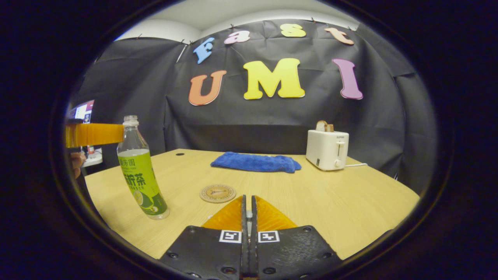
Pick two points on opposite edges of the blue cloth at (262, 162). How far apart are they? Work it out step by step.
Physical size ≈ 36.8 cm
Edge pixels: (215, 159), (300, 165)
Size in the image = sqrt((300 - 215)^2 + (165 - 159)^2) = 85 px
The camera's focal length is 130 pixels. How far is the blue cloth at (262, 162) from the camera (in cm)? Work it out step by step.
Distance = focal length * physical size / size in the image = 130 * 36.8 / 85 = 56.3 cm
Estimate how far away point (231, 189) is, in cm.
33.2
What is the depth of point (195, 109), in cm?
88.6
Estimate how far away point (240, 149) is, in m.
0.84
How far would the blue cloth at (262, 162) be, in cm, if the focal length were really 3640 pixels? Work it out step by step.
Distance = focal length * physical size / size in the image = 3640 * 36.8 / 85 = 1575.9 cm
